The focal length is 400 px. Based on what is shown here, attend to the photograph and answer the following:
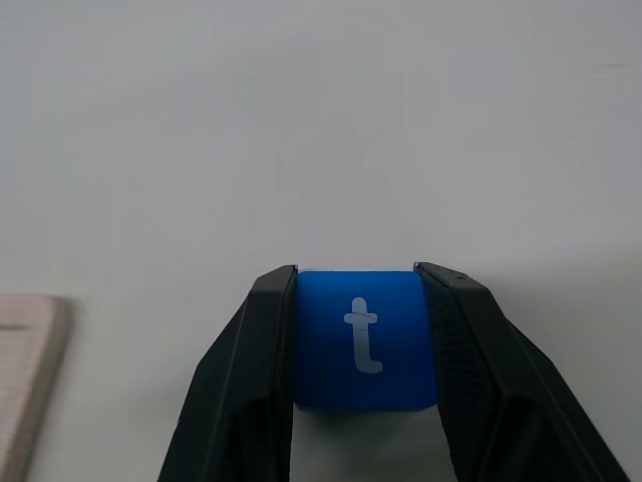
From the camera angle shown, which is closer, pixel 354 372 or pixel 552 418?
pixel 552 418

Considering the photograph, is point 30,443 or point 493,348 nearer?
point 493,348

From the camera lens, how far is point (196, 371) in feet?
0.21

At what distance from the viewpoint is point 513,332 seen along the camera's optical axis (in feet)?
0.22

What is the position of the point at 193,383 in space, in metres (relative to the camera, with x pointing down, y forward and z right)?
(0.023, 0.063, -0.020)

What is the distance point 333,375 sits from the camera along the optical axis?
8.5 centimetres

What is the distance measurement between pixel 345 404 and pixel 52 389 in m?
0.07

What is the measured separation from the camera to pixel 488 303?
7.2 cm

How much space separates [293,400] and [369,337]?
0.02 meters

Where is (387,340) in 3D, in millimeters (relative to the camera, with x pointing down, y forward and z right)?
(22, 87, 16)

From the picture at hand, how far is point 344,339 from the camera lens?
0.286 ft

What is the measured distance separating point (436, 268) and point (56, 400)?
10.0cm

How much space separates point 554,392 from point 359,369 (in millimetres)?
37

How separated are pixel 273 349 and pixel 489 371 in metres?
0.03

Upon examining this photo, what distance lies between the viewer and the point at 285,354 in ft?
0.22

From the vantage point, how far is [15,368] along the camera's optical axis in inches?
3.94

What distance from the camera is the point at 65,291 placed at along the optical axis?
111 millimetres

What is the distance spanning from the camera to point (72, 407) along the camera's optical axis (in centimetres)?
9.7

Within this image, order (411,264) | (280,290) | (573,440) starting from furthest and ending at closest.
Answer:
(411,264) → (280,290) → (573,440)

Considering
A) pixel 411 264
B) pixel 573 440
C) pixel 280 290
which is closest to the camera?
pixel 573 440

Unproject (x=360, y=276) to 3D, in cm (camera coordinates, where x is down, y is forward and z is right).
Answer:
(0.8, 9.4, 1.1)
